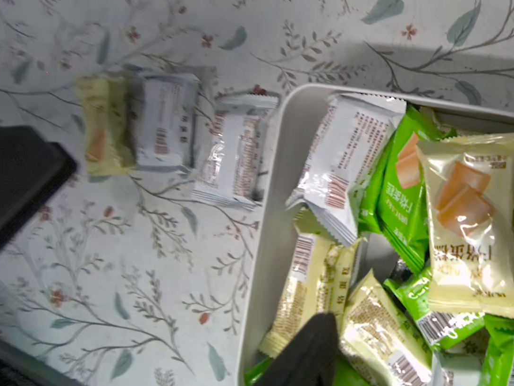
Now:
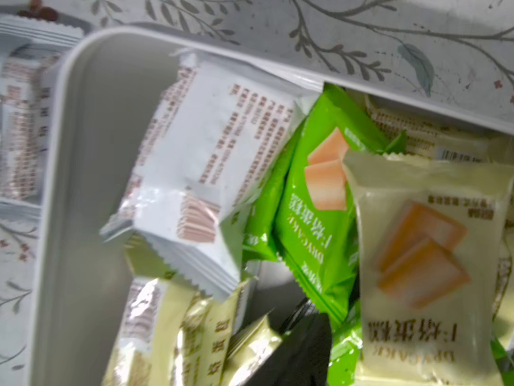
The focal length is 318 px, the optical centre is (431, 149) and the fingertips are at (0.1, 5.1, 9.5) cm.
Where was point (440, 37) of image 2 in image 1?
[483, 73]
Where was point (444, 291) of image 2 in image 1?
[480, 221]
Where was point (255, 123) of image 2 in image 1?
[367, 133]
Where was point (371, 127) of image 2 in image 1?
[435, 131]
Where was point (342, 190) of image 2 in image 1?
[417, 171]
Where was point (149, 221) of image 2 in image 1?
[311, 194]
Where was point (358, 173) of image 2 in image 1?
[425, 150]
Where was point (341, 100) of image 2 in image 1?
[416, 116]
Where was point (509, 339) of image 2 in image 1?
out of view
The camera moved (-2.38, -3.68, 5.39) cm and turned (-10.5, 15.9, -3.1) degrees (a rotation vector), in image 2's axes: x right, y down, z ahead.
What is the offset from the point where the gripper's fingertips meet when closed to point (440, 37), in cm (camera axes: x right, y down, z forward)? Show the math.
Match in image 1: (483, 73)
Lens distortion: small
Corrected for the turn = (483, 73) rotated by (10.5, -15.9, 3.1) degrees = (400, 9)
Disparity in x = 400 - 440 = -40 px
Pixels from centre = 400 - 431 = -31 px
Depth = (focal length · move right - pixels from centre · move ahead) / disparity = (318 · (-2.38) - (-31) · 5.39) / (-40) = (-756.84 - (-167.09)) / (-40) = -589.75 / (-40) = 14.7 cm
Right of the camera ≈ 0.4 cm
Down from the camera ≈ -4.8 cm
Offset = (right, down, depth) - fingertips = (0.4, -4.8, 14.7) - (0.1, 5.1, 9.5) = (0.3, -9.9, 5.2) cm
Between the fingers? no
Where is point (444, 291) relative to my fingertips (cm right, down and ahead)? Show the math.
Match in image 1: (480, 221)
Lens distortion: small
Corrected for the turn = (480, 221) rotated by (10.5, -15.9, 3.1) degrees = (389, 161)
Disparity in y = 161 - 291 = -130 px
Pixels from centre = 161 - 149 = 12 px
Depth = (focal length · move down - pixels from centre · move ahead) / disparity = (318 · (-3.68) - 12 · 5.39) / (-130) = (-1170.24 - 64.68) / (-130) = -1234.92 / (-130) = 9.5 cm
Right of the camera ≈ 0.4 cm
Down from the camera ≈ 4.0 cm
Offset = (right, down, depth) - fingertips = (0.4, 4.0, 9.5) - (0.1, 5.1, 9.5) = (0.3, -1.1, 0.0) cm
Between the fingers? maybe
